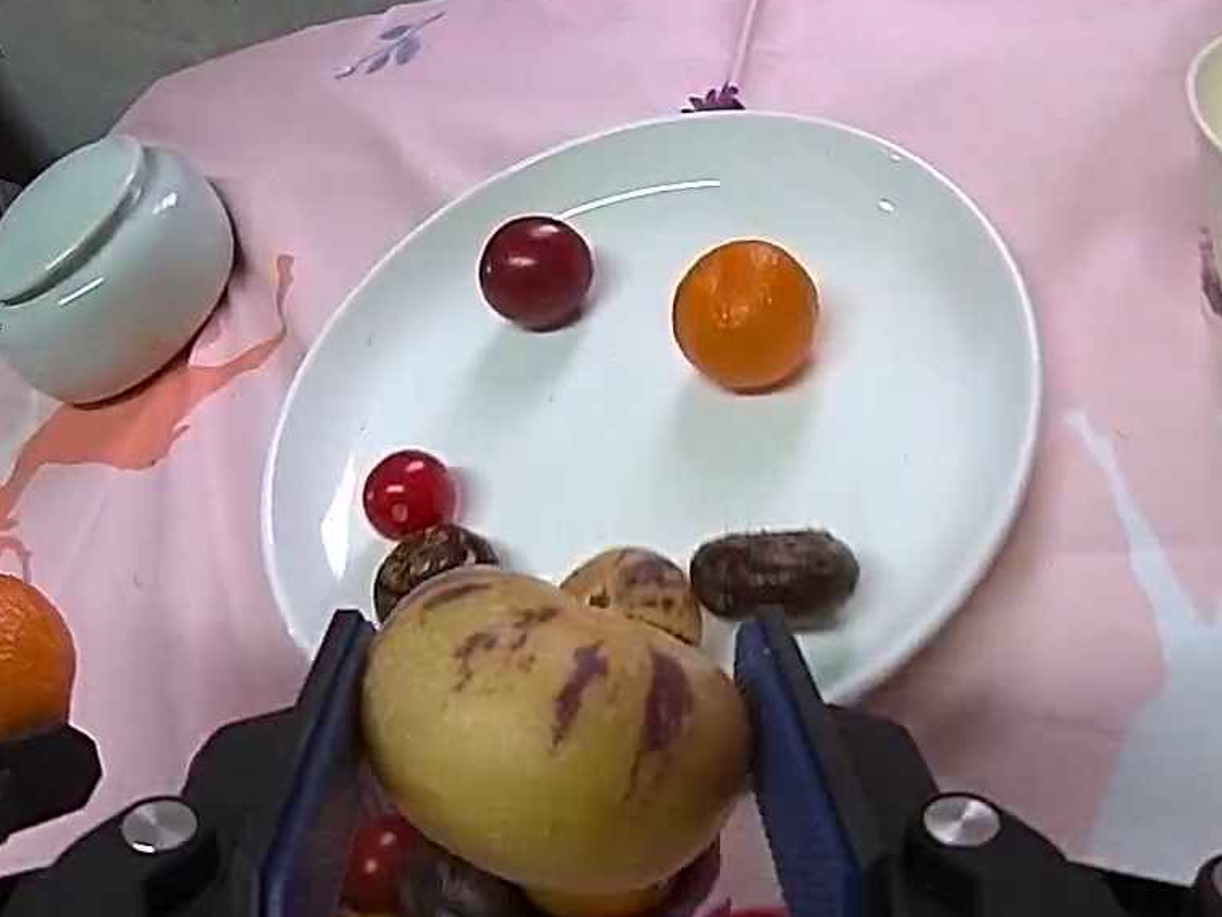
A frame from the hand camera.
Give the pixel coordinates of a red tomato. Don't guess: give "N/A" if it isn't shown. (410,491)
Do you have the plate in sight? Yes
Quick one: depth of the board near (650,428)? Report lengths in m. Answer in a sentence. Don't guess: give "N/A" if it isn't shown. N/A
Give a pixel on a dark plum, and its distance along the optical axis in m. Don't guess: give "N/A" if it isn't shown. (533,270), 0.350 metres
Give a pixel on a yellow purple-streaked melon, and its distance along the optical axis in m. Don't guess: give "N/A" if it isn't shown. (551,754), 0.096 metres
